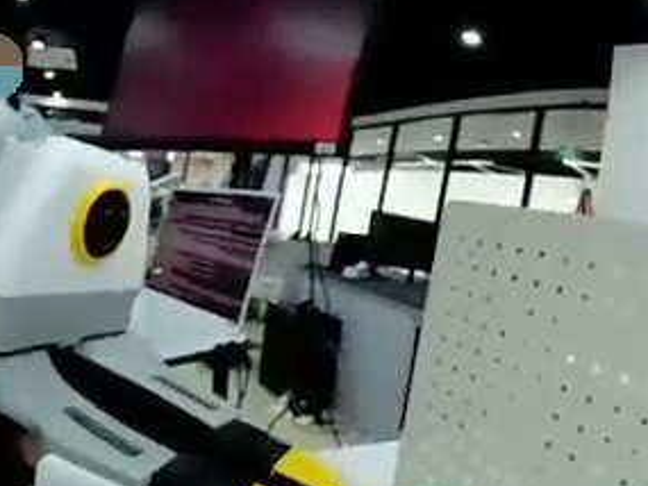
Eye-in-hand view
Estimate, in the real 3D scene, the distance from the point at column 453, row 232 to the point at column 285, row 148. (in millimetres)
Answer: 304 millimetres
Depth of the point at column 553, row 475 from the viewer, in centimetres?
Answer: 33.0 centimetres
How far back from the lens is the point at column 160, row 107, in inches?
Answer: 32.8 inches
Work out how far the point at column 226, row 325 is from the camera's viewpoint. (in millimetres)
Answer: 793 millimetres
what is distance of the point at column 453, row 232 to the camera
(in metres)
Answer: 0.486 metres
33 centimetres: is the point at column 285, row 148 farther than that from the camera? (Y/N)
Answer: Y
